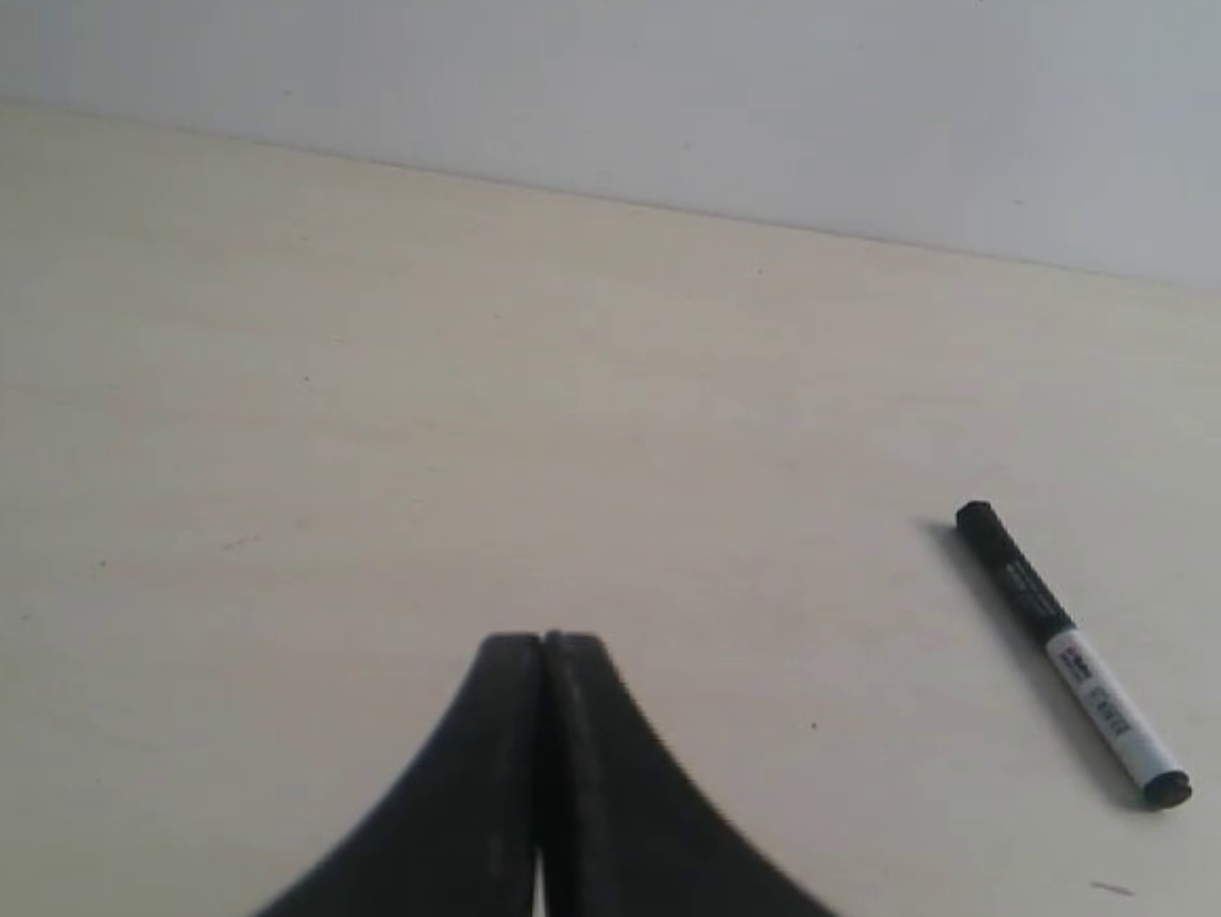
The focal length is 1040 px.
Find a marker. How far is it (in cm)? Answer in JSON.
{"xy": [1158, 774], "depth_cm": 35.3}
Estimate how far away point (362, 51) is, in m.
0.634
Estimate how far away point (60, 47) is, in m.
0.620
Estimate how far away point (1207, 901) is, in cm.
32.8
